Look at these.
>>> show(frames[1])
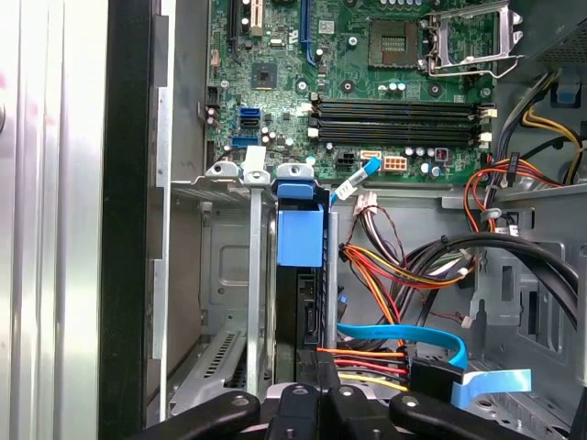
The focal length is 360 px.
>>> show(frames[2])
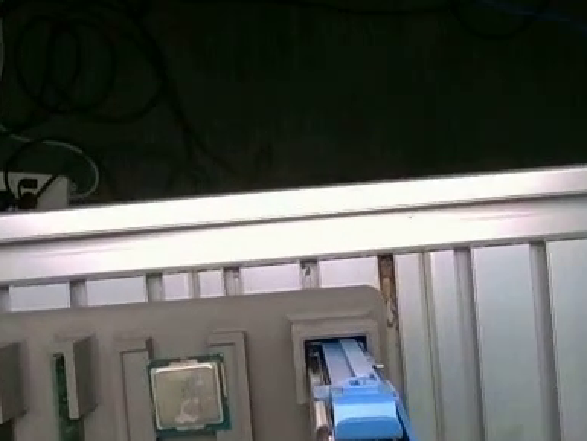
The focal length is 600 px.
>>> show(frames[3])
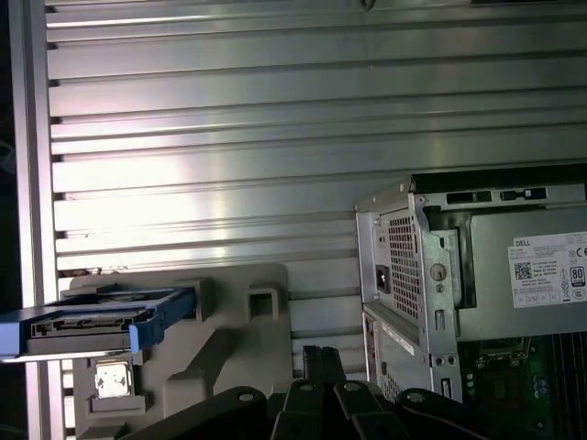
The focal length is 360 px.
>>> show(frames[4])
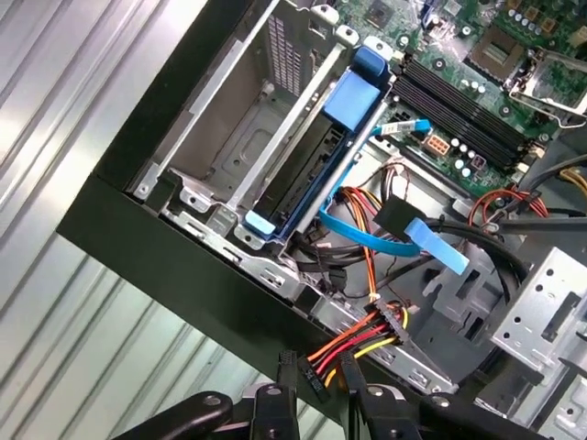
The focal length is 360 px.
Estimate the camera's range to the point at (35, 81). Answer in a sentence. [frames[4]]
Along the camera's viewing axis, the point at (35, 81) is 14 inches out.
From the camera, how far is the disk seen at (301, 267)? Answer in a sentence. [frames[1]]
The depth of the disk seen at (301, 267) is 7 inches.
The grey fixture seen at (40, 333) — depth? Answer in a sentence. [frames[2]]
The distance between the lens and the grey fixture seen at (40, 333) is 12 inches.
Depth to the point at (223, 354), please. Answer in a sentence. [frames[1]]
The camera is separated from the point at (223, 354) by 10 inches.
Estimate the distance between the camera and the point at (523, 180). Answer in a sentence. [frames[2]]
Relative to the camera, the point at (523, 180) sits at a depth of 12 inches.
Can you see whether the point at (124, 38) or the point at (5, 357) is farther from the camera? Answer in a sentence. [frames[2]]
Comparing how far the point at (124, 38) and the point at (5, 357) are from the camera, the farther is the point at (124, 38).
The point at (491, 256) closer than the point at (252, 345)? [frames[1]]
No.
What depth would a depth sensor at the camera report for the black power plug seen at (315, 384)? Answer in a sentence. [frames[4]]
The depth of the black power plug seen at (315, 384) is 7 inches.
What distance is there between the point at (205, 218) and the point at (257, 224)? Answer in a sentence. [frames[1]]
The actual distance between the point at (205, 218) and the point at (257, 224) is close to 6 inches.
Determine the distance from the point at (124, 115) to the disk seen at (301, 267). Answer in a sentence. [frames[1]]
The Euclidean distance from the point at (124, 115) to the disk seen at (301, 267) measures 4 inches.
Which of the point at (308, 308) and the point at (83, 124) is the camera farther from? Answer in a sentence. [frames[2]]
Comparing the point at (83, 124) and the point at (308, 308), the more distant object is the point at (83, 124).
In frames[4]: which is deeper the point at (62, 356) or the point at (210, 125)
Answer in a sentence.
Comparing the point at (62, 356) with the point at (210, 125), the object at greater depth is the point at (62, 356).
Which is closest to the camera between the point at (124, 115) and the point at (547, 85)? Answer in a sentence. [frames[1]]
Of the point at (547, 85) and the point at (124, 115), the one nearer the lens is the point at (124, 115).
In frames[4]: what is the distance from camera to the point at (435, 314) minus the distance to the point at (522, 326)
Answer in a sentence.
The distance from the camera to the point at (435, 314) exceeds that to the point at (522, 326) by 6 inches.
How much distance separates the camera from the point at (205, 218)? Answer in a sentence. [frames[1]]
The point at (205, 218) sits 13 inches from the camera.
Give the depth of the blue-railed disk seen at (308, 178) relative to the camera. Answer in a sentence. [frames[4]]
The z-distance from the camera to the blue-railed disk seen at (308, 178) is 8 inches.
